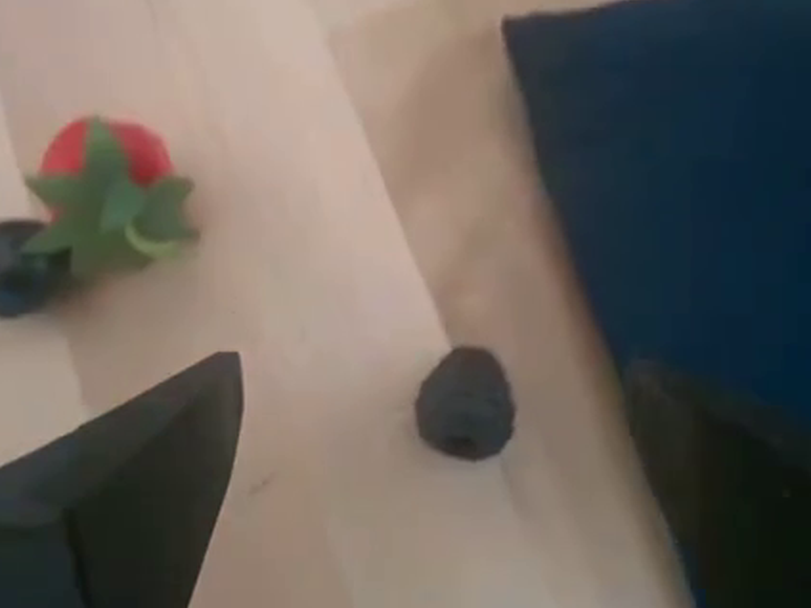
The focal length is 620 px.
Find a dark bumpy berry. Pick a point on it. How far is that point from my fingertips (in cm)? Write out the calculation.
Where the fingertips would meet: at (441, 395), depth ≈ 10.9 cm
Dark bumpy berry: at (461, 404), depth ≈ 13.4 cm
Ahead = object depth - fingertip depth = 13.4 - 10.9 = 2.5 cm
Right of the fingertips ≈ 0.7 cm
Down from the fingertips ≈ 0.6 cm
Distance = √(ahead² + right² + down²) = √(2.5² + 0.7² + 0.6²) = 2.7 cm
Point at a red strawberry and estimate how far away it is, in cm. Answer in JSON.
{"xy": [104, 173], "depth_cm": 13.7}
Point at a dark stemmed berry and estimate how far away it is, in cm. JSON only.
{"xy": [6, 264], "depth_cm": 14.0}
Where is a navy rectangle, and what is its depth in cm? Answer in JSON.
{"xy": [748, 194], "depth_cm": 15.0}
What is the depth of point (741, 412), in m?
0.082
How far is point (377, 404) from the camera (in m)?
0.154
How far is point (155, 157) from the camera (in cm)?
14.6
